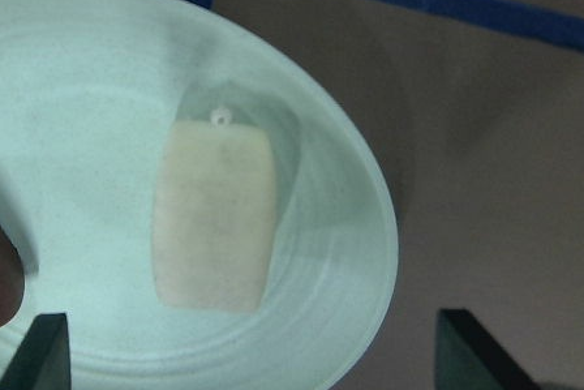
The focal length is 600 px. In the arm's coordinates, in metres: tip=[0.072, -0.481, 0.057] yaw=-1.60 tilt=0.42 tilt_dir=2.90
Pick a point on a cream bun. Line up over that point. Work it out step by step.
Cream bun: at (217, 213)
Where the gripper would land: (249, 276)
Gap right in the image: about -0.011 m
Gap up in the image: about 0.020 m
Image right, in the arm's axes = (cos(yaw), sin(yaw)) = (cos(-1.60), sin(-1.60)) = (-0.029, -1.000)
Image up, in the arm's axes = (-sin(yaw), cos(yaw)) = (1.000, -0.029)
Move = gap right * image right + gap up * image up = -0.011 * (-0.029, -1.000) + 0.020 * (1.000, -0.029) = (0.020, 0.010) m
Target = tip + move = (0.072, -0.481) + (0.020, 0.010) = (0.092, -0.471) m
Distance to move = sqrt(0.020^2 + 0.010^2) = 0.022 m
Already lined up (within 0.02 m)? 0.022 >= 0.02, so no
